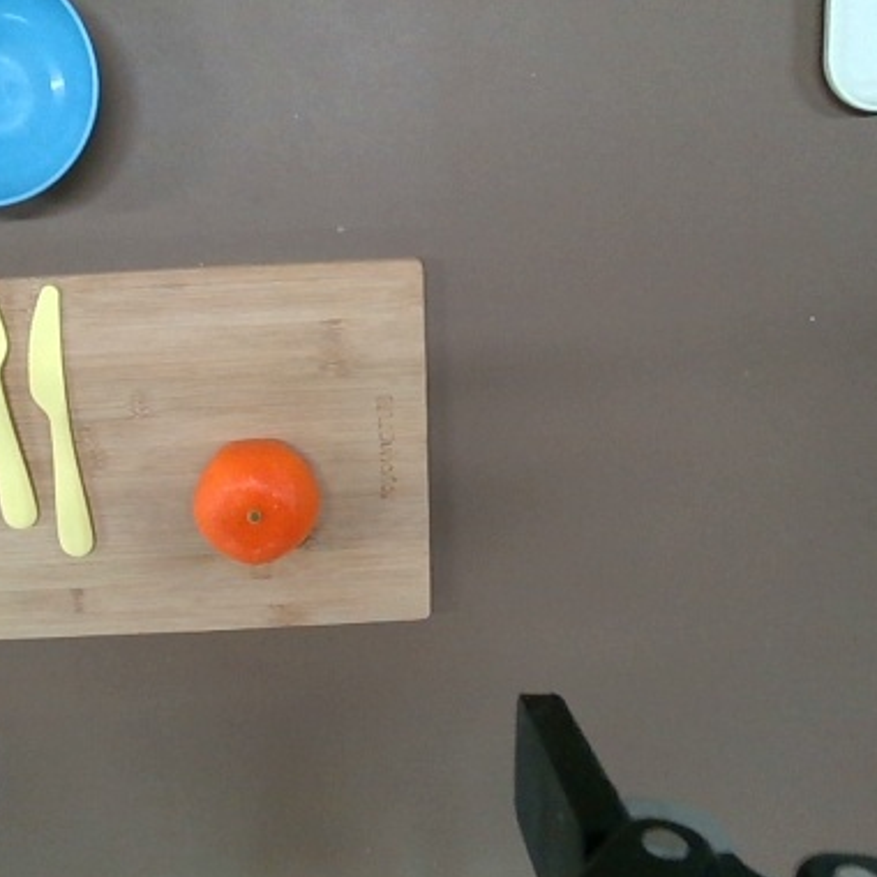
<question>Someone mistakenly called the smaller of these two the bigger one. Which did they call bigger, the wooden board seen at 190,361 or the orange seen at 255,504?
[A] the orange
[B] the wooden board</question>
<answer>[A]</answer>
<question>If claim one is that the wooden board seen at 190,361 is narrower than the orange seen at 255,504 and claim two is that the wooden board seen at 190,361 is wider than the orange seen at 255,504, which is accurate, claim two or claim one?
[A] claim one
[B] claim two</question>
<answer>[B]</answer>
